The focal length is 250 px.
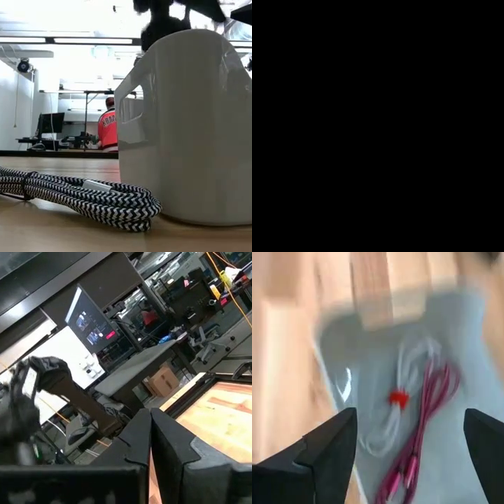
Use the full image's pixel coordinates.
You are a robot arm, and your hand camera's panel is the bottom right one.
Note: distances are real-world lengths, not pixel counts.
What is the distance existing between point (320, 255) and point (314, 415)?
175mm

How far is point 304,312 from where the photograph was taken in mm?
255

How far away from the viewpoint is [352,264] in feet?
0.909

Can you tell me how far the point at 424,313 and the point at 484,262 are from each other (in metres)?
0.116

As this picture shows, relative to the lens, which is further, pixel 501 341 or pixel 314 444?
pixel 501 341

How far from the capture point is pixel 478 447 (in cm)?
9.0

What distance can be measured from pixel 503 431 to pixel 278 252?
11.24 inches

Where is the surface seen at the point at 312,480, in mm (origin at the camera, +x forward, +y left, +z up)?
(62, 16, -25)

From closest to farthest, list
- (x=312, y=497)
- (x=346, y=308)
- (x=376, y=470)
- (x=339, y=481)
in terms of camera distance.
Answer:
(x=312, y=497), (x=339, y=481), (x=376, y=470), (x=346, y=308)

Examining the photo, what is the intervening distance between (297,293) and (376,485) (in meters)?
0.203

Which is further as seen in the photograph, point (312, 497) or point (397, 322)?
point (397, 322)

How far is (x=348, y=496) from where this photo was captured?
0.704 feet

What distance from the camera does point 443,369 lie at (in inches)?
10.03

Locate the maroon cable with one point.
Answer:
(418,432)

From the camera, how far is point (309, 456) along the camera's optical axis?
2.59 inches

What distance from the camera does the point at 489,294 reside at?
0.289 m

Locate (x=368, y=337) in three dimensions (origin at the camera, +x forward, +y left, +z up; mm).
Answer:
(255, 9, 41)

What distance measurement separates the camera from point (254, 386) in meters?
0.229
